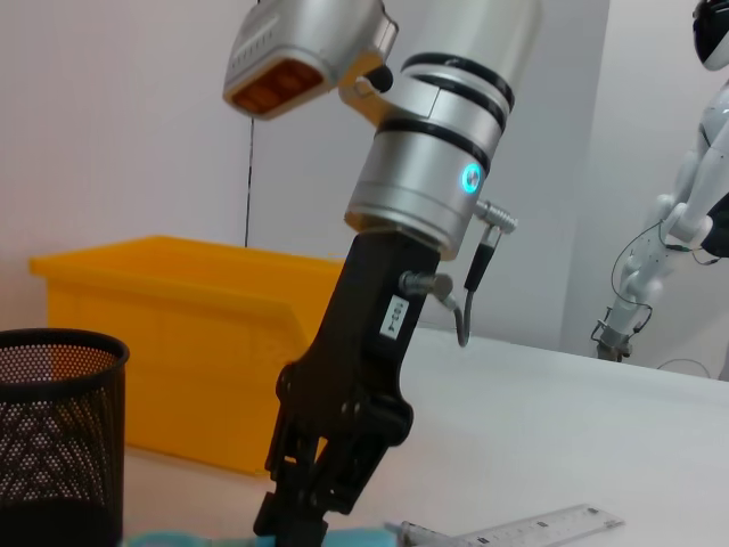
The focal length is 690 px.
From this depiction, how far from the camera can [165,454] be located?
0.453m

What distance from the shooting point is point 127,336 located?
438mm

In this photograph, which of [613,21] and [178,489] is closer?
[178,489]

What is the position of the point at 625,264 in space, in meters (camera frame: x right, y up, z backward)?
(0.753, 0.032, -1.960)

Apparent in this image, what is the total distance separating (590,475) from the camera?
47.6cm

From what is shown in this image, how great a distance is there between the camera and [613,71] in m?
2.046

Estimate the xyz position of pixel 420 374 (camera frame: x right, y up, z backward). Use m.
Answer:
(0.060, -0.092, -0.649)

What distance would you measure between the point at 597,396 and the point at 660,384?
0.091 meters

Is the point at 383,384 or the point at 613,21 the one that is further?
the point at 613,21

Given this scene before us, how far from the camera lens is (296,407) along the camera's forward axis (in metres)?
0.316

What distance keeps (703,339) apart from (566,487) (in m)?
1.857

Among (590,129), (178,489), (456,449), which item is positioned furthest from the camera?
(590,129)

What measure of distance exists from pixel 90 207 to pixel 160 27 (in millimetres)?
190

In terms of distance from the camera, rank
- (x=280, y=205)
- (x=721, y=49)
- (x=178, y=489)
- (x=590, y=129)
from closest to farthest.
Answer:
1. (x=178, y=489)
2. (x=590, y=129)
3. (x=280, y=205)
4. (x=721, y=49)

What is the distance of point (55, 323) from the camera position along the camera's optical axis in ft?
1.492

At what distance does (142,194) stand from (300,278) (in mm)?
233

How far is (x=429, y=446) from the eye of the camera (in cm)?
49.9

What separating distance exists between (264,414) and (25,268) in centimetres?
25.6

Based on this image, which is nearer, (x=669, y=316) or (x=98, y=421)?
(x=98, y=421)

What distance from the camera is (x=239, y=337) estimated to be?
0.411 metres

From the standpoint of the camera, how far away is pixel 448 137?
0.963 ft

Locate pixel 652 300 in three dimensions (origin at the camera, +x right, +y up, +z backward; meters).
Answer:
(0.784, -0.063, -1.861)

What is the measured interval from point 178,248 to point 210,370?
0.541 feet
